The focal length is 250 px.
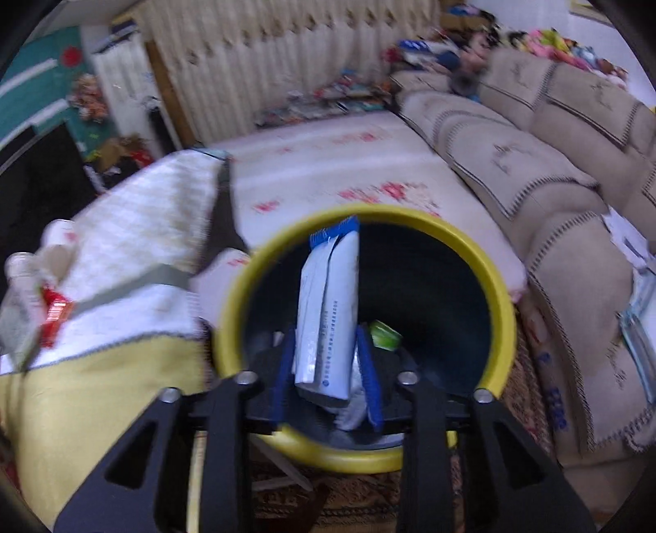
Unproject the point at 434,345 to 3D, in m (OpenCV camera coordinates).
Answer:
(0.125, 0.087, 0.260)

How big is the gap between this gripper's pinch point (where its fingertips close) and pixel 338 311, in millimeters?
17

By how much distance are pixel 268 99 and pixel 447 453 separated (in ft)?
9.46

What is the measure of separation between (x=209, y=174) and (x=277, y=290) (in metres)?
0.23

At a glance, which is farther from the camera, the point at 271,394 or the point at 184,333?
the point at 184,333

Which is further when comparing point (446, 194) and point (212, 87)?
point (212, 87)

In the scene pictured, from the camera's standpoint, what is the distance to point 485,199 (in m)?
0.86

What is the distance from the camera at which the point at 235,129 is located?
232.8 cm

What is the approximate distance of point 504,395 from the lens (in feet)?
2.02

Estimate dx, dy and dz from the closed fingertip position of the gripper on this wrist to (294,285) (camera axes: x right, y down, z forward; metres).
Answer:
(-0.034, -0.018, 0.138)

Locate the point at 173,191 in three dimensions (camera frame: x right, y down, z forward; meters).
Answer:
(-0.184, -0.094, 0.255)

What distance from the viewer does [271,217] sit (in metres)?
1.09

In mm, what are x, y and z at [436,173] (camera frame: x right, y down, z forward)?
(572, -492, 1140)

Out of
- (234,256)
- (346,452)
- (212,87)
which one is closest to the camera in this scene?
(346,452)

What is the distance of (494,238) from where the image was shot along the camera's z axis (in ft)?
2.62

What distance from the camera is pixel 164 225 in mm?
216

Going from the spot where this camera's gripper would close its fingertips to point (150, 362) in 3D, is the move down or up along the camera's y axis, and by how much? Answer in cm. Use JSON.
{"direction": "down", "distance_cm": 2.3}

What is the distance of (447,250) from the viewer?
220mm

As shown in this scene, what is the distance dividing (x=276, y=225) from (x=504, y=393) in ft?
3.62

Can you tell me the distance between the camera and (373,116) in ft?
6.15

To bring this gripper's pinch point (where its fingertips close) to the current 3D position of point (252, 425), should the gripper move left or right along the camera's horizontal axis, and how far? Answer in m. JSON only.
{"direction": "left", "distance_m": 0.023}

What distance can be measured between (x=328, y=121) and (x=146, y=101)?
5.599ft

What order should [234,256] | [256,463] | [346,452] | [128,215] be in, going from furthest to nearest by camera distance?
[234,256], [256,463], [128,215], [346,452]

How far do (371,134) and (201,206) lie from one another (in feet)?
5.32

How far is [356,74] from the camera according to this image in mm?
2001

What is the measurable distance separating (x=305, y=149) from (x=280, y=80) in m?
1.30

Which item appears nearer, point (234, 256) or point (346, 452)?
point (346, 452)
